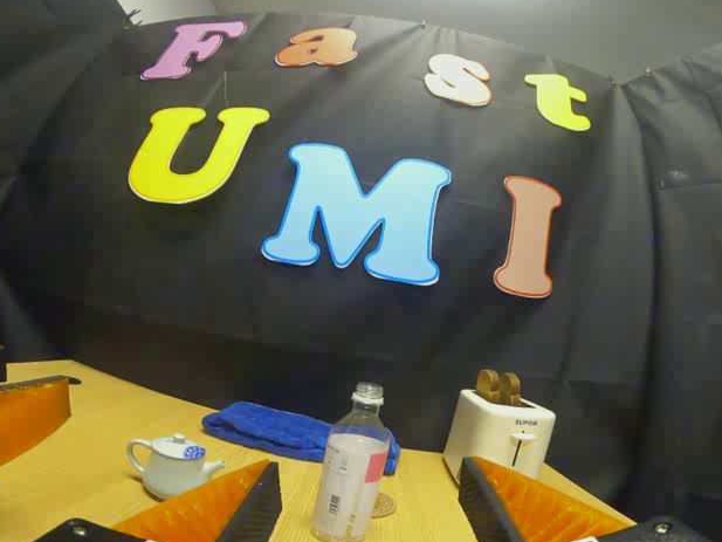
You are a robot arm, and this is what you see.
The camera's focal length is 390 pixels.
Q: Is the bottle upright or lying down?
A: Upright.
Q: Depth of pixel (x=619, y=84) from the viewer? Tell me briefly.
A: The photo places pixel (x=619, y=84) at a depth of 99.2 cm.
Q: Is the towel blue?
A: Yes, it's blue.
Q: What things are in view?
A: A teapot, a blue towel, a bottle, a round coaster and a toaster with bread are on a wooden table, with colourful letters on a black curtain behind.
